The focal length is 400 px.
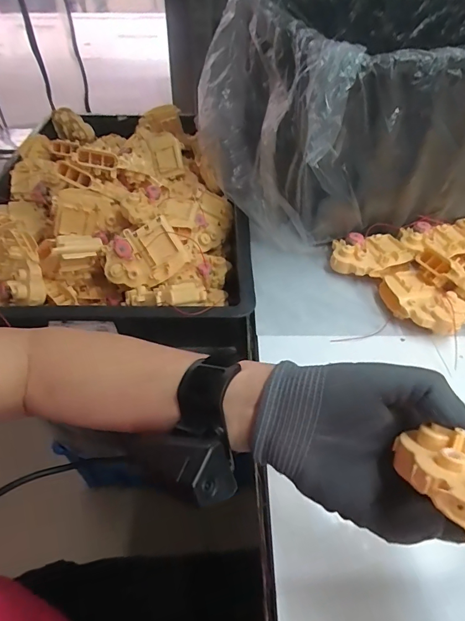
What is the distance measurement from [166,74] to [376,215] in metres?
2.263

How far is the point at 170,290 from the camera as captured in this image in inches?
17.35

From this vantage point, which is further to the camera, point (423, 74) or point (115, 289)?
point (115, 289)

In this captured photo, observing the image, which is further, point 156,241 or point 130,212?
point 130,212

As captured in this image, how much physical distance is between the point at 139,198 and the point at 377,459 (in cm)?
41.0

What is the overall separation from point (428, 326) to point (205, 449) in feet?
1.038

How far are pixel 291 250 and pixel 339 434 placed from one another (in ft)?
1.129

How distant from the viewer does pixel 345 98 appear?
380 mm

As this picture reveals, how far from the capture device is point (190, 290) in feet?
1.526

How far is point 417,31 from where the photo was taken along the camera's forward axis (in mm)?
709

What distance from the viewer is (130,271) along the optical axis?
1.544ft

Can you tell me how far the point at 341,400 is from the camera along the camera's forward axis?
0.226 m

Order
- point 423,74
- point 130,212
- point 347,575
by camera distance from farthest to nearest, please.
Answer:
point 130,212 > point 423,74 > point 347,575

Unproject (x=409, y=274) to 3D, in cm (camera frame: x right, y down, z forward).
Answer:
(21.6, -4.4, 48.3)

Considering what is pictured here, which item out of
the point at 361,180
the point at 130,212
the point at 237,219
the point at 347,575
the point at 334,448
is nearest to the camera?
the point at 334,448

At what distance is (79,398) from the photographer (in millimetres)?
291

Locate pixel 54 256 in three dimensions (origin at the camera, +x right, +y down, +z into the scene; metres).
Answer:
(-0.204, -0.061, 0.456)

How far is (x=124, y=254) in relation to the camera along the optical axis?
46.2cm

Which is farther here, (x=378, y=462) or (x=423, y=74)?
(x=423, y=74)

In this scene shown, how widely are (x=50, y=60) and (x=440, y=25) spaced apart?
2127 mm

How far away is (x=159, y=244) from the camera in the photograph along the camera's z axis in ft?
1.532

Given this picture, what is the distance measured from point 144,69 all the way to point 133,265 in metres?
2.316

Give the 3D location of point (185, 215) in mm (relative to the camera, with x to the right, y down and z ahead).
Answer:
(-60, -121, 509)
